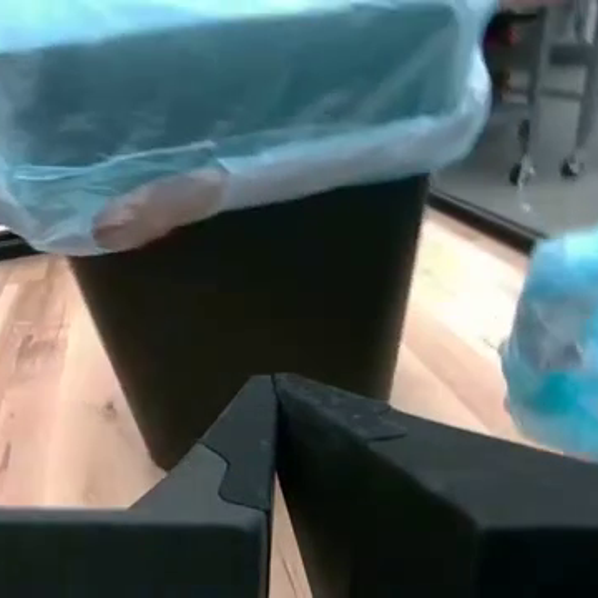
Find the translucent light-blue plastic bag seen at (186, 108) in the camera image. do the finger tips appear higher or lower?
lower

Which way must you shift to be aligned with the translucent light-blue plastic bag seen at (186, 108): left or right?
left

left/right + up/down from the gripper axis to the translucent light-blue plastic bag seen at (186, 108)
left: 2.3 centimetres, up: 5.3 centimetres

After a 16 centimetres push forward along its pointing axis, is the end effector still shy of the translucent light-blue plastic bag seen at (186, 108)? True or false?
false

